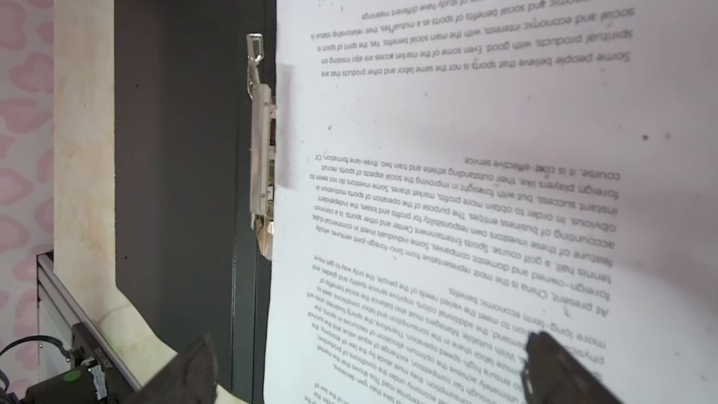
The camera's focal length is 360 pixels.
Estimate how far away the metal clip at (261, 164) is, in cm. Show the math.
True size ≈ 13.1 cm
Endpoints: (259, 33), (264, 256)
Size in pixels = sqrt((264 - 259)^2 + (256 - 33)^2) = 223 px
Depth = focal length * true size / size in pixels = 360 * 13.1 / 223 = 21.1 cm
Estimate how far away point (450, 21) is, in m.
0.151
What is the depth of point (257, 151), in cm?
19.9
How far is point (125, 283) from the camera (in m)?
0.377
